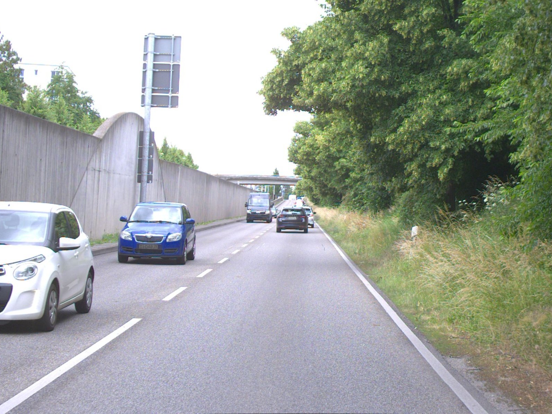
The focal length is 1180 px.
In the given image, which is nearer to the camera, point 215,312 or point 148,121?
point 215,312

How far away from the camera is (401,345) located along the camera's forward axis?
13319 mm

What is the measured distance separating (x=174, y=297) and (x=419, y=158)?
35.2 ft

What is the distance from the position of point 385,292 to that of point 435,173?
651 centimetres

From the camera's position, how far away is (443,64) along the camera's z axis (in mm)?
28986

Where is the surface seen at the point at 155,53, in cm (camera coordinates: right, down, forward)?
(-478, -603, 4682)

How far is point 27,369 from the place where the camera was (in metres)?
10.7

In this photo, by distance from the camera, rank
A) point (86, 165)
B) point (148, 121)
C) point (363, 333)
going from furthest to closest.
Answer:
point (148, 121), point (86, 165), point (363, 333)

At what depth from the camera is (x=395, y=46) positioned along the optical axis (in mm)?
28605

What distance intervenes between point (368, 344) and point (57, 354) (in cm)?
361

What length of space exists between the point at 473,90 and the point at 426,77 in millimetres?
2139

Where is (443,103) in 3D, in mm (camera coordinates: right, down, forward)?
(3995, -2449, 28157)

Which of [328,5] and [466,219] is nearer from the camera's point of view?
[466,219]

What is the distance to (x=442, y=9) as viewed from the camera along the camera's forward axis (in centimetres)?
2799

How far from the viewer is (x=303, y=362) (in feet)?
38.1

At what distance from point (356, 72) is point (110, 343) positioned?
16899mm

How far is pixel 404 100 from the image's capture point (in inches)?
1130

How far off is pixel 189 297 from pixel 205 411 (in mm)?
11569

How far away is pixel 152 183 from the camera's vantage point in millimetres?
46505

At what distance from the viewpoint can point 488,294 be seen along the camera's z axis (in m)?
14.5

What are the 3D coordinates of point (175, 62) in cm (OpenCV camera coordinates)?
(-398, -566, 4675)

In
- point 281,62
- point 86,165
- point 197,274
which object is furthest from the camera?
point 86,165

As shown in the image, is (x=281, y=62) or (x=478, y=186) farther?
(x=478, y=186)
